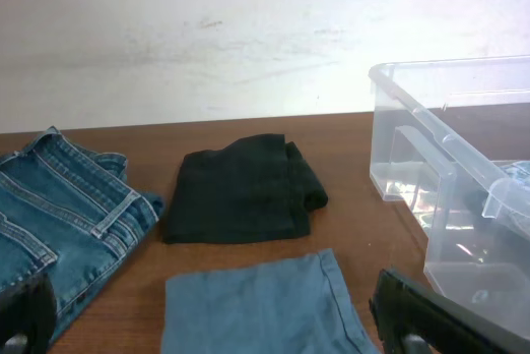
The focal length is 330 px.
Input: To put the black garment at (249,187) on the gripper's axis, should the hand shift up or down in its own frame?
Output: It's down.
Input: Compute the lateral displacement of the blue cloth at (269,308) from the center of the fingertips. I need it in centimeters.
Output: For the blue cloth at (269,308): 4 centimeters right.
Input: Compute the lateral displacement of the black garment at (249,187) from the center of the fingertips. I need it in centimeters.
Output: For the black garment at (249,187): 4 centimeters right.
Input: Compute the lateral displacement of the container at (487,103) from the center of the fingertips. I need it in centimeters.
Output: For the container at (487,103): 31 centimeters right.
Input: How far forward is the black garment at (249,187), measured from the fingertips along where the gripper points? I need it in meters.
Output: It's 0.28 meters.
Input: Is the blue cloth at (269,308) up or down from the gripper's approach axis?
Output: It's down.
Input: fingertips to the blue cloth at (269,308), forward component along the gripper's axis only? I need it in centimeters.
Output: The blue cloth at (269,308): 10 centimeters.
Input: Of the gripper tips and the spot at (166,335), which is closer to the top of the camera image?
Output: The gripper tips are nearer the top of the camera image than the spot at (166,335).
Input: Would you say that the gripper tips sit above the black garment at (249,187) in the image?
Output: No.
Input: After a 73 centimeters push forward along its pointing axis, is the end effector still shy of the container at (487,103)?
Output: No
